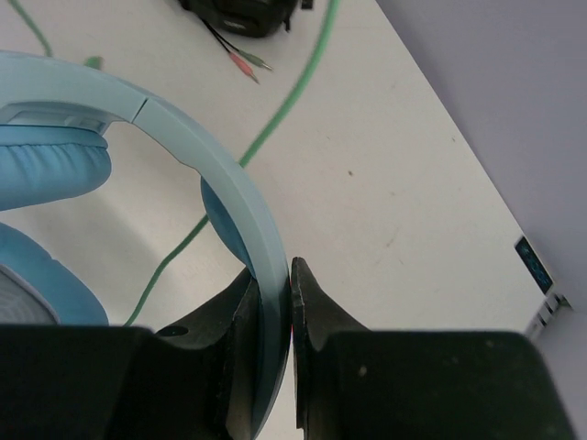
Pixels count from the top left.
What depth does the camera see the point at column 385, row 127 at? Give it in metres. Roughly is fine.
0.53 metres
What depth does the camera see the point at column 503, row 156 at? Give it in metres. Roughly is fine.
0.56 metres
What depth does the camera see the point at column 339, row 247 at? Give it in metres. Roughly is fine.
0.48 metres
